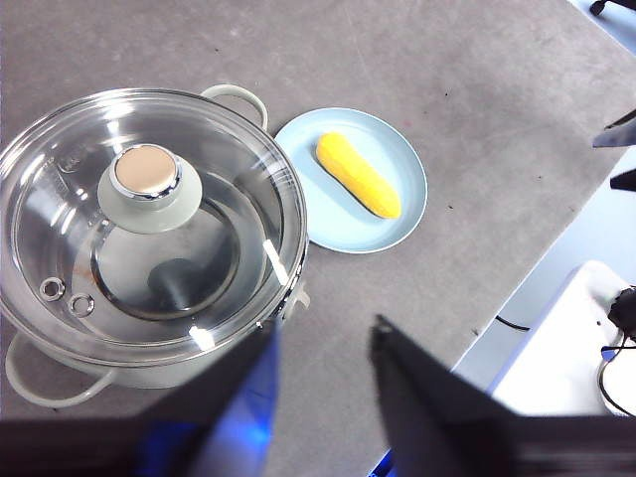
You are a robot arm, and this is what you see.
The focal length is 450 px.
Does the yellow corn surpass 0.072 m in width? Yes or no? -> no
What is the longest measurement of the yellow corn? -> 0.134 m
What's the depth of the plate in this frame? -> 0.538 m
If you measured straight from the plate @ (x=341, y=226) to the yellow corn @ (x=336, y=154) with a ruler, what would you get? -> 0.085 m
Identify the one closer to the camera: the yellow corn or the lid @ (x=153, y=226). -> the lid
